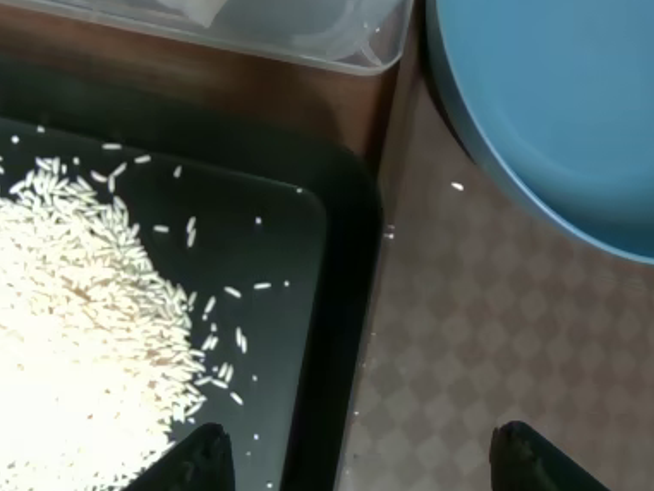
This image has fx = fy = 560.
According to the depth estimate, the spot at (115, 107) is 186mm from the camera.
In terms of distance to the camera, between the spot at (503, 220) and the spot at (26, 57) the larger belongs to the spot at (503, 220).
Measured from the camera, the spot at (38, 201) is 204mm away.
